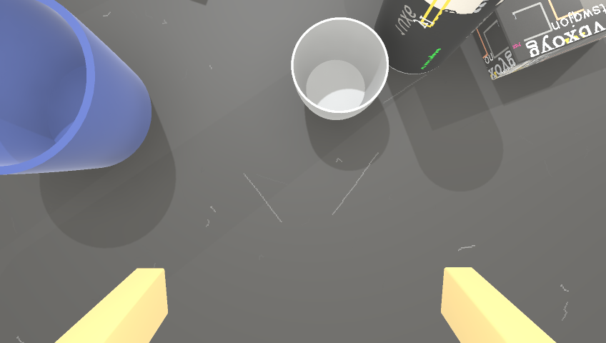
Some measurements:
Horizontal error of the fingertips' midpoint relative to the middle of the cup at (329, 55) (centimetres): 9.7
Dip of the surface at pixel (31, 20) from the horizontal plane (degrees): 84
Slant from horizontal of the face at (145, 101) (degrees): 83
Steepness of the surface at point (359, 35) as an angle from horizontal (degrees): 87
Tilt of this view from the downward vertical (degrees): 4
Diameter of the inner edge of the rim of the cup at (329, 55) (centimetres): 5.0
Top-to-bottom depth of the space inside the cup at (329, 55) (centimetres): 4.5
